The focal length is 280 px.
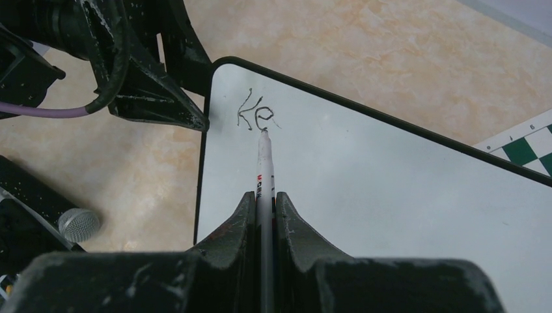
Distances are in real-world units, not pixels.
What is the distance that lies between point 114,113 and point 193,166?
222 mm

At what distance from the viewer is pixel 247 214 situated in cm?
10.3

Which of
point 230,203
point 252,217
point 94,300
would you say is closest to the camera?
point 94,300

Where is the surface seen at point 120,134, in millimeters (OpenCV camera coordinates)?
(-272, -41, 486)

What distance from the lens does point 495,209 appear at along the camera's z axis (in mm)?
209

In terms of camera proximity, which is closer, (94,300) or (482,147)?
(94,300)

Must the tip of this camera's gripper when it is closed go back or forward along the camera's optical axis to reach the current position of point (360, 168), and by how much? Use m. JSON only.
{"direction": "forward", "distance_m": 0.086}

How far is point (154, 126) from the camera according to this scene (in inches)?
19.01

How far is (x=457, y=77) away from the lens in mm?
451

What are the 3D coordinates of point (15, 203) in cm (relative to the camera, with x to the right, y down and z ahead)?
(-43.4, 7.5, 46.2)

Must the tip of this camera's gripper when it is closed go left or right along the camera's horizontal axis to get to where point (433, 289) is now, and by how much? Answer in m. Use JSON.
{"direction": "right", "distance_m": 0.022}

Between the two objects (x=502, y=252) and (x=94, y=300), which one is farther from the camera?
(x=502, y=252)

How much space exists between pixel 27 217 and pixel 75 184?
0.284 ft

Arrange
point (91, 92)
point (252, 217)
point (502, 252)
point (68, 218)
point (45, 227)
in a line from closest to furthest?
point (252, 217) < point (502, 252) < point (68, 218) < point (45, 227) < point (91, 92)

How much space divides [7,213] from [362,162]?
1.859 ft

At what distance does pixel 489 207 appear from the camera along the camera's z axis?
0.21m

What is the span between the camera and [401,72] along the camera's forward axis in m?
0.46

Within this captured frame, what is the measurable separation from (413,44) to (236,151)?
377 millimetres

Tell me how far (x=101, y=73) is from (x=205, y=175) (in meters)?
0.14

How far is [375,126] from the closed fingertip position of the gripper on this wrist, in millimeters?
109

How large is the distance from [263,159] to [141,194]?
37.2 centimetres

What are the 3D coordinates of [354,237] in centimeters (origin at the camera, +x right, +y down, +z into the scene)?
(7.7, 7.8, 27.8)

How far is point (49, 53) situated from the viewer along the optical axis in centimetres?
53.5

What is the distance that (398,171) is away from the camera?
22.2 cm

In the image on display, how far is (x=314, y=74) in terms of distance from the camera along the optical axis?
473 millimetres

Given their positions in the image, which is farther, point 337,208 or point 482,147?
point 482,147

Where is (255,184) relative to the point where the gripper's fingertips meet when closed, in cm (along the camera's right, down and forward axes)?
(-1.8, 0.6, 14.3)
